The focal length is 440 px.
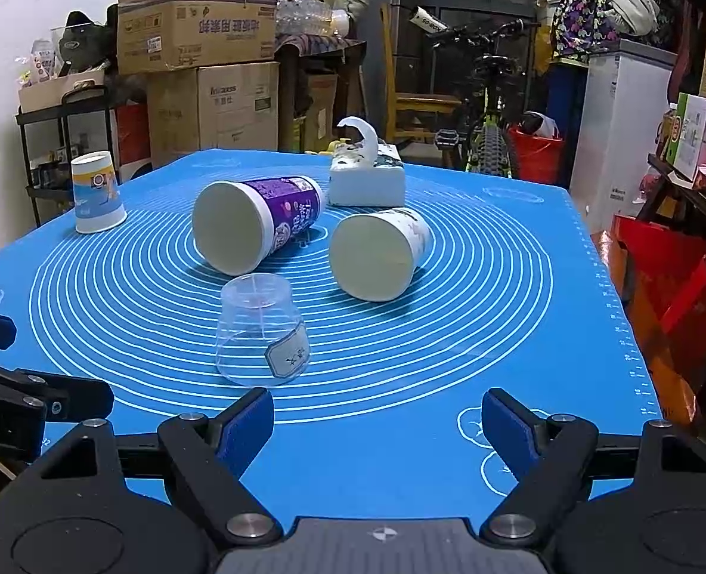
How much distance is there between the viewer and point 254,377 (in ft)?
0.86

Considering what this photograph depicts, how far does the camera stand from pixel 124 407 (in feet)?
0.78

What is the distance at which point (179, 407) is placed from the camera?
242 mm

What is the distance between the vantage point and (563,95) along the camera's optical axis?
2.06 meters

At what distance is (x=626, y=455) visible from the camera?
78 mm

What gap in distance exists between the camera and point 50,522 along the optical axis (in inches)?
1.90

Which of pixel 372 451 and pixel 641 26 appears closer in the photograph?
pixel 372 451

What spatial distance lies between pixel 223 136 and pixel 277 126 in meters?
0.29

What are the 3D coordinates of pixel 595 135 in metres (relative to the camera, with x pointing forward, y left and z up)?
(1.541, -0.974, 0.625)

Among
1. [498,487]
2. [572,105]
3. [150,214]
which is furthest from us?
[572,105]

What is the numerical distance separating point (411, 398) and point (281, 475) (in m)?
0.09

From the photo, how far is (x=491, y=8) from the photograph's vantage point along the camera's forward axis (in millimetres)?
2717

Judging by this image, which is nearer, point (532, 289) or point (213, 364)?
point (213, 364)

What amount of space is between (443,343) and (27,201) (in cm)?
157.7

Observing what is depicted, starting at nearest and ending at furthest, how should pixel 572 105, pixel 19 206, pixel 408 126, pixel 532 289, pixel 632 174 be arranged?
1. pixel 532 289
2. pixel 19 206
3. pixel 632 174
4. pixel 572 105
5. pixel 408 126

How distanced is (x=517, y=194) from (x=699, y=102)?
27.43 inches

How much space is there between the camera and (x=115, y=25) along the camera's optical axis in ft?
3.55

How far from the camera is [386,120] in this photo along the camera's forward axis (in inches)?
87.02

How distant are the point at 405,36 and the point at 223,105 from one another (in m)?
1.81

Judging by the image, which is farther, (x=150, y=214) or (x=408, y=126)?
(x=408, y=126)

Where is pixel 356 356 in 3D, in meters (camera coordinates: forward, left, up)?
(0.290, -0.002, -0.045)

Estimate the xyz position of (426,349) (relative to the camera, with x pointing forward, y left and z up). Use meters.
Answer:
(0.297, -0.050, -0.042)

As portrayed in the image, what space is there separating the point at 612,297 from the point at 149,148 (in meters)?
1.42
